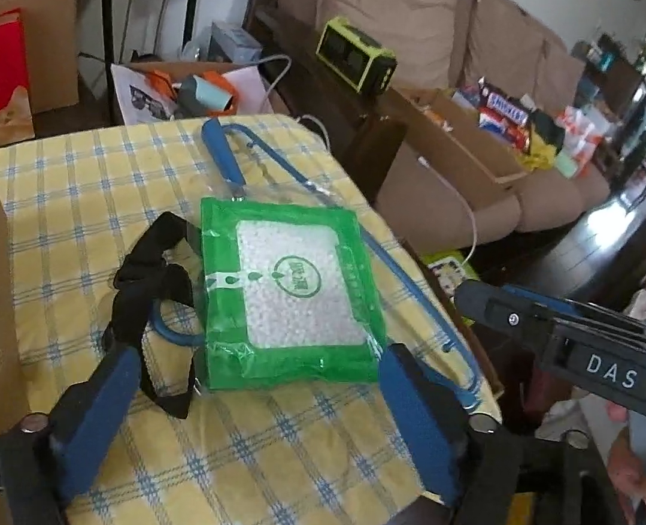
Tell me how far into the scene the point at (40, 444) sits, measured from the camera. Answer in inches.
I'd say 2.2 in.
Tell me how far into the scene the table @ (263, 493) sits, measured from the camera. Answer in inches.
I'd say 7.0 in.
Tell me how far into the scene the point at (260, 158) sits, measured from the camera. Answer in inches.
I'd say 14.0 in.
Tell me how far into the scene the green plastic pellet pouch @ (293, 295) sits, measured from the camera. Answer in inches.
I'd say 8.8 in.
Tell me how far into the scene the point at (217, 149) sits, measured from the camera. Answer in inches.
I'd say 12.6 in.
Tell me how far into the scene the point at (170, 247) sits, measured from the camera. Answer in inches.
I'd say 9.8 in.
